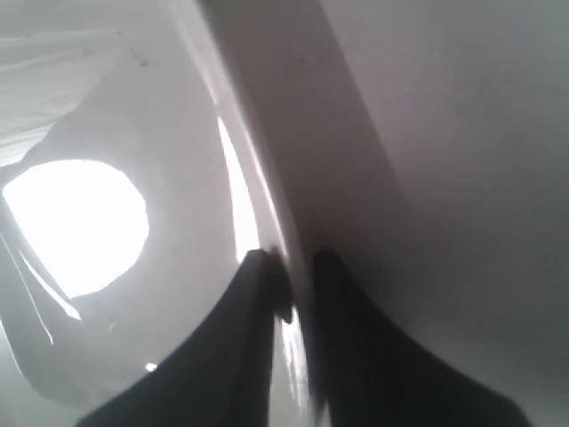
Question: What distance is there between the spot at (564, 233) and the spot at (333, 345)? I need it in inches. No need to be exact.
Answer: 2in.

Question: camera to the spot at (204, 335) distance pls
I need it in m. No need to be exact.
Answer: 0.08m.

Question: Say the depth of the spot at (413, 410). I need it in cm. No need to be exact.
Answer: 6cm.

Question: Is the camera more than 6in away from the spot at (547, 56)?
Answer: No.

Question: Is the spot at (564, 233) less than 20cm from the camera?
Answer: Yes.

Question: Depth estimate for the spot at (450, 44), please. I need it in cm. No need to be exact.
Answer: 9cm.

